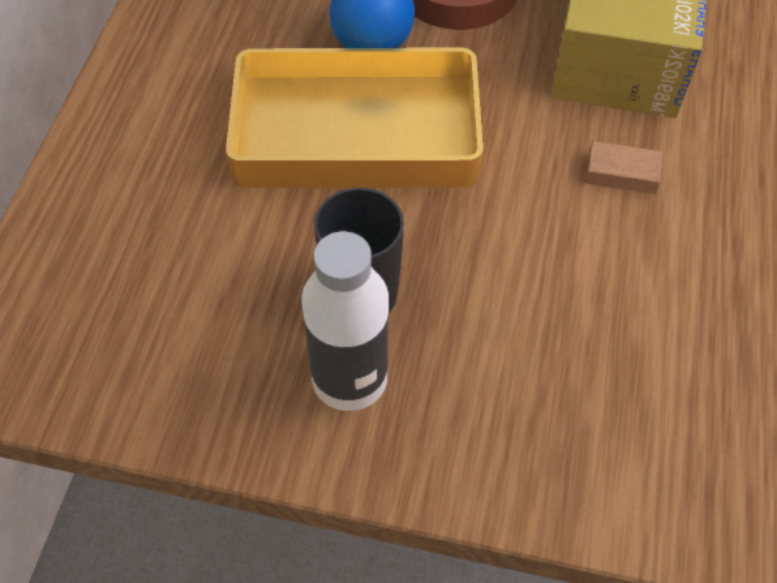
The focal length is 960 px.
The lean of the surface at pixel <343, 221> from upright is 1°.
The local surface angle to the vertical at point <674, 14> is 90°.
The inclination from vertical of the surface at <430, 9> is 0°.
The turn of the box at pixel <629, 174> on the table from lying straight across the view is 12°.
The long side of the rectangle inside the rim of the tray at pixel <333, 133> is 17.5 centimetres.
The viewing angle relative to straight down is 33°.
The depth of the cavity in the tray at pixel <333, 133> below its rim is 2.6 centimetres.
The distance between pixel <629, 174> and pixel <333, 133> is 21.9 centimetres.
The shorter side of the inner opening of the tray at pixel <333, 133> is 10.4 centimetres.
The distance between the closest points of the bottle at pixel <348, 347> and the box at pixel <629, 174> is 20.8 centimetres.
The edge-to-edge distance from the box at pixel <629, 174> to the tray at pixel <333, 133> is 7.7 centimetres.
